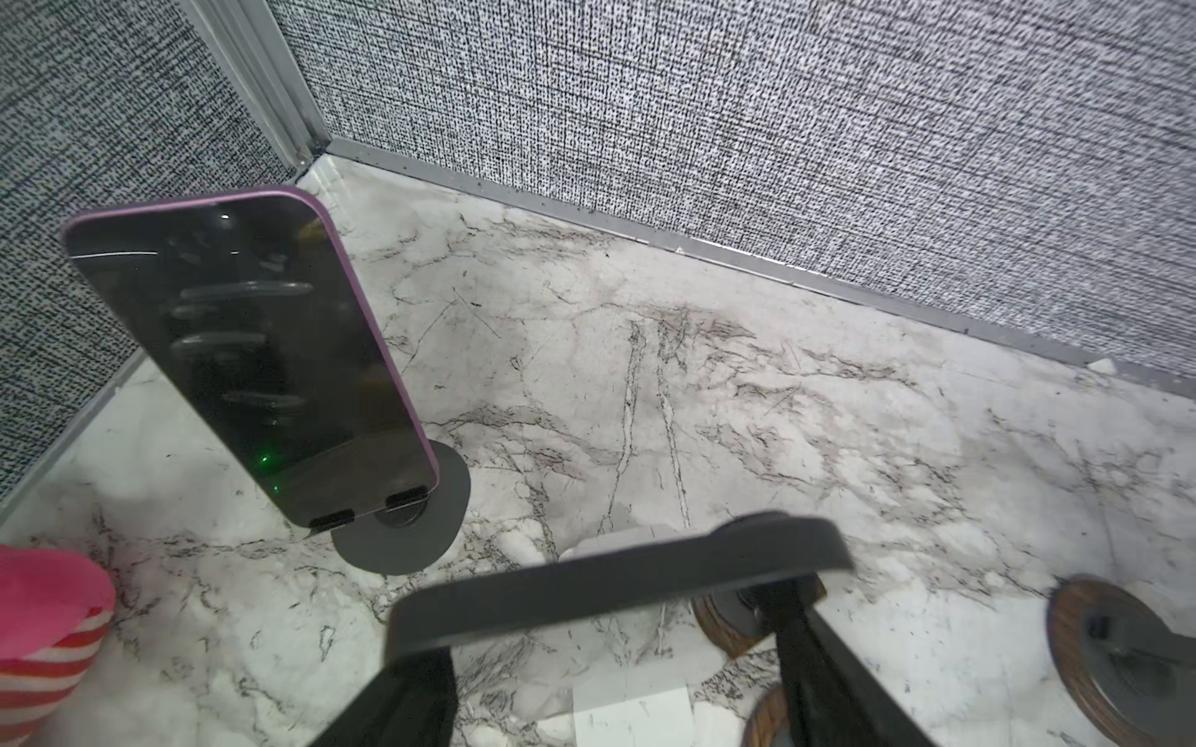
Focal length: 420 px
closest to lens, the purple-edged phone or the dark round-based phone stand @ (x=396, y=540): The purple-edged phone.
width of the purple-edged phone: 8.0cm.
